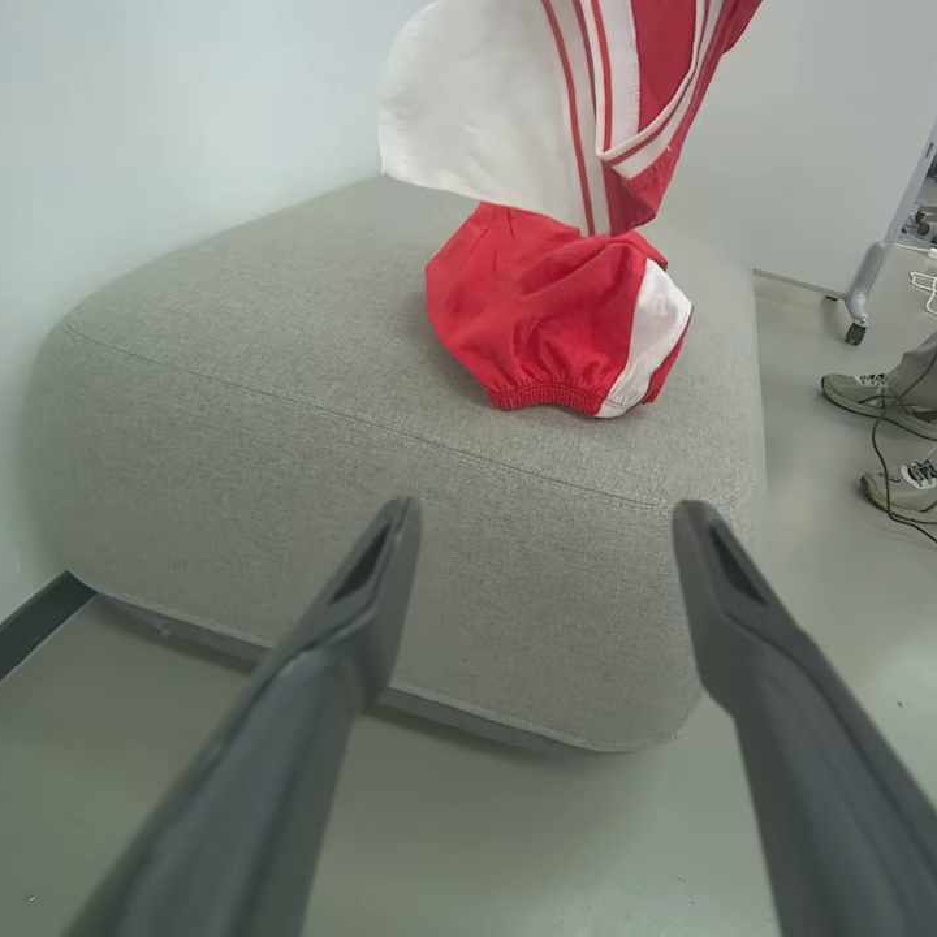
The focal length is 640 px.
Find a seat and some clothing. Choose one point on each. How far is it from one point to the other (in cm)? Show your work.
Seat: at (297, 352), depth: about 42.4 cm
Clothing: at (543, 314), depth: about 39.8 cm
Offset in the image plane: about 16.6 cm
Depth offset = 42.4 - 39.8 = 2.6 cm
Total distance = sqrt(offset in the image plane^2 + depth offset^2) = sqrt(16.6^2 + 2.6^2) = 16.8 cm
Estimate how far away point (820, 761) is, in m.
0.09
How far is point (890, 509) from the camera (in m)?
1.05
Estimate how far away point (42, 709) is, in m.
0.52
